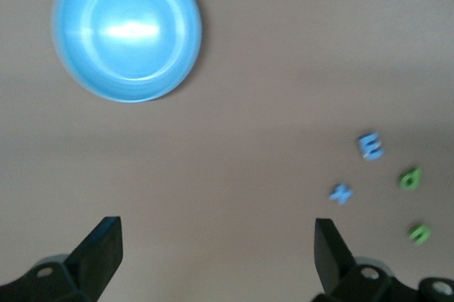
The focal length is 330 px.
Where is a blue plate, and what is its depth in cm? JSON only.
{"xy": [128, 31], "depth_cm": 45.9}
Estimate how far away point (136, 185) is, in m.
0.51
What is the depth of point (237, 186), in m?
0.50
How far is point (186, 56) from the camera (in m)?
0.45
